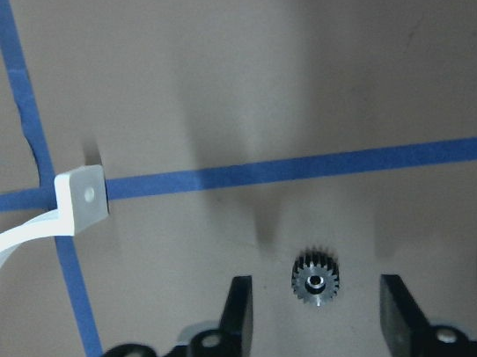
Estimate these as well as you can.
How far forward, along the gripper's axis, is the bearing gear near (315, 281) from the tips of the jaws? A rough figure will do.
The approach-axis offset between the TCP and the bearing gear near (315, 281) is 1 inch.
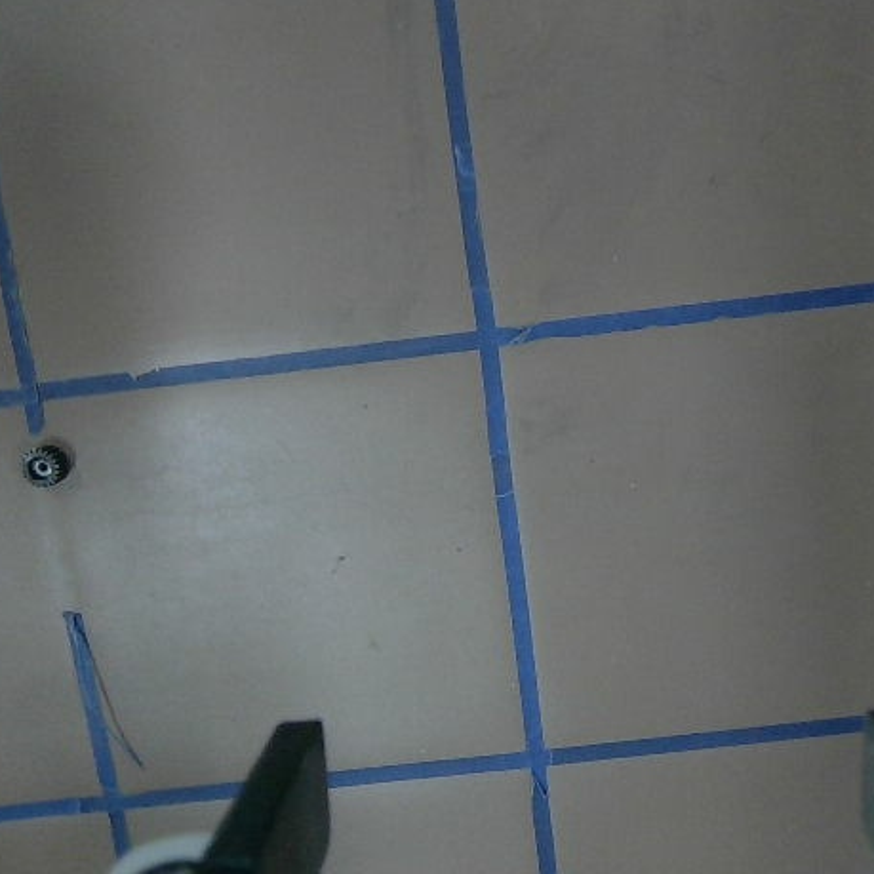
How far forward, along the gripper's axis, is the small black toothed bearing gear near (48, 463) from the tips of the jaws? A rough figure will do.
The approach-axis offset between the TCP and the small black toothed bearing gear near (48, 463) is 12 inches.
